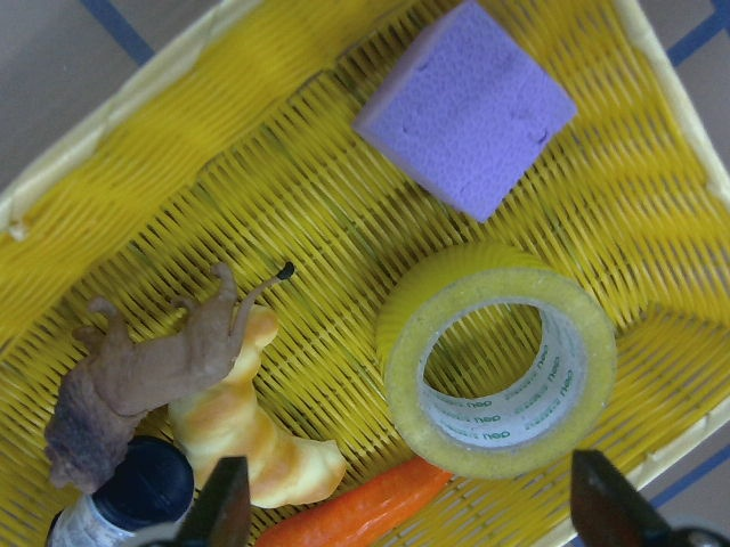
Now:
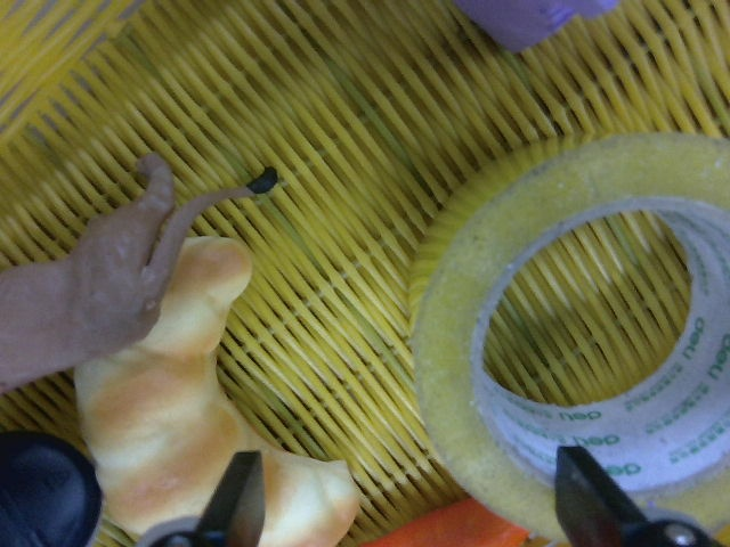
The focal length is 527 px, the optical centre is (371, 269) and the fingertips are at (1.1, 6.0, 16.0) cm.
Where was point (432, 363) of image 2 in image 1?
[396, 384]
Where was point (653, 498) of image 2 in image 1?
[515, 450]
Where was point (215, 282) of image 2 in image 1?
[258, 336]
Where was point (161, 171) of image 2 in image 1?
[227, 273]
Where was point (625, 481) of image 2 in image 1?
[501, 441]
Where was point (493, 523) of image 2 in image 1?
[429, 471]
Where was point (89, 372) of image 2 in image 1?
[185, 396]
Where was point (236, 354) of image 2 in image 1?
[264, 376]
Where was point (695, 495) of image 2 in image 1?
[536, 446]
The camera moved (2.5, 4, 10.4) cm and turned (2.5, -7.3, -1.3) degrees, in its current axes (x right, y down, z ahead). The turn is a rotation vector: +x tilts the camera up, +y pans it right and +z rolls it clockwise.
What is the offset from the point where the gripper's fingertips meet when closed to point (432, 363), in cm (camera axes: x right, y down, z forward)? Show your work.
Same point in image 1: (396, 384)
Lens distortion: small
With the camera's turn undone = (396, 384) rotated by (-2.5, 7.3, 1.3) degrees = (462, 412)
Parallax in y = 412 - 363 = 49 px
Pixels from centre = 412 - 269 = 143 px
Depth = (focal length · move down - pixels from centre · move ahead) / parallax = (527 · 4 - 143 · 10.4) / 49 = (2108 - 1487.2) / 49 = 620.8 / 49 = 12.7 cm
Right of the camera = (x - centre x) · depth / focal length = (432 - 371) · 12.7 / 527 = 1.5 cm
Down from the camera = (y - centre y) · depth / focal length = (363 - 269) · 12.7 / 527 = 2.3 cm
From the fingertips = (right, down, depth) - fingertips = (1.5, 2.3, 12.7) - (1.1, 6.0, 16.0) = (0.4, -3.7, -3.3) cm
Between the fingers? no
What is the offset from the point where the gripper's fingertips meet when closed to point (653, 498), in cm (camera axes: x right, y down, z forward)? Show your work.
Same point in image 1: (515, 450)
Lens distortion: small
With the camera's turn undone = (515, 450) rotated by (-2.5, 7.3, 1.3) degrees = (589, 489)
Parallax in x = 589 - 653 = -64 px
Pixels from centre = 589 - 371 = 218 px
Depth = (focal length · move right - pixels from centre · move ahead) / parallax = (527 · 2.5 - 218 · 10.4) / (-64) = (1317.5 - 2267.2) / (-64) = -949.7 / (-64) = 14.8 cm
Right of the camera = (x - centre x) · depth / focal length = (653 - 371) · 14.8 / 527 = 7.9 cm
Down from the camera = (y - centre y) · depth / focal length = (498 - 269) · 14.8 / 527 = 6.4 cm
From the fingertips = (right, down, depth) - fingertips = (7.9, 6.4, 14.8) - (1.1, 6.0, 16.0) = (6.8, 0.4, -1.2) cm
Between the fingers? no
